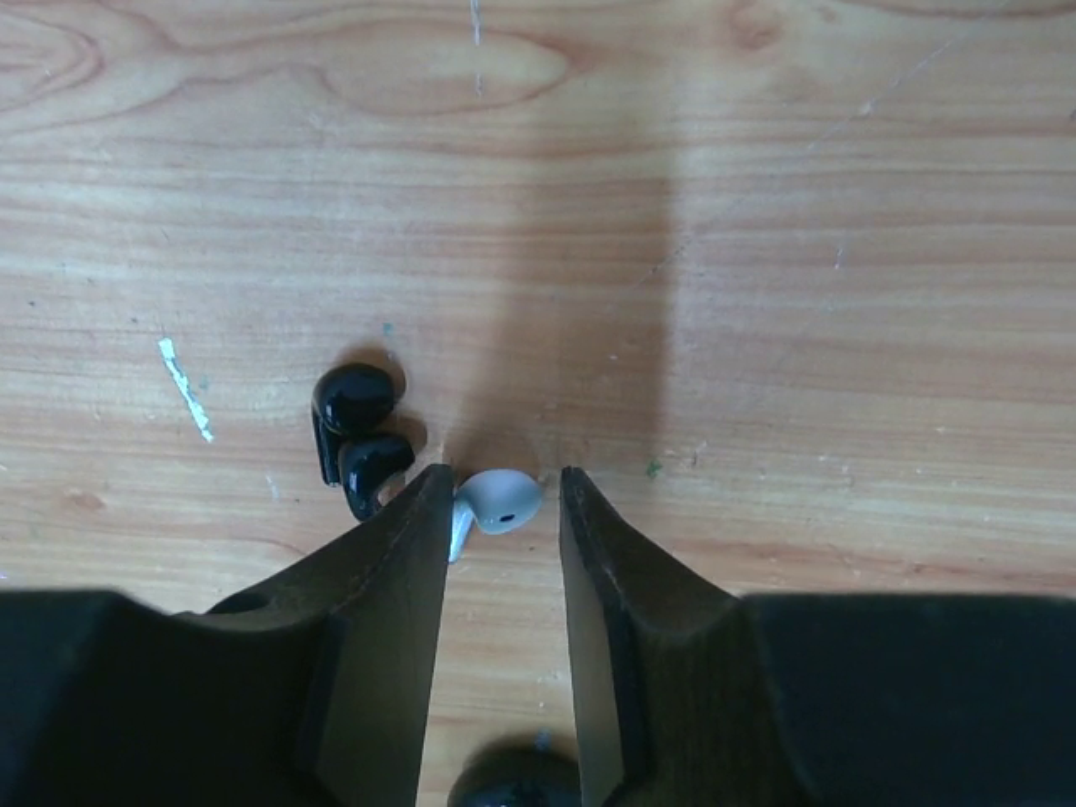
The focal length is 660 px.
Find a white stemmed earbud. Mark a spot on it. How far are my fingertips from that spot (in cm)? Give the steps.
Where the fingertips would meet: at (504, 485), depth ≈ 14.9 cm
White stemmed earbud: at (501, 496), depth ≈ 14.8 cm
Ahead = object depth - fingertip depth = 14.8 - 14.9 = -0.1 cm
Right of the fingertips ≈ -0.1 cm
Down from the fingertips ≈ 0.3 cm
Total distance = sqrt(ahead^2 + right^2 + down^2) = sqrt((-0.1)^2 + (-0.1)^2 + 0.3^2) = 0.3 cm
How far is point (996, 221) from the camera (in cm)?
12.1
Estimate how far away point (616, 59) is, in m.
0.113
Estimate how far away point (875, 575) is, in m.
0.160
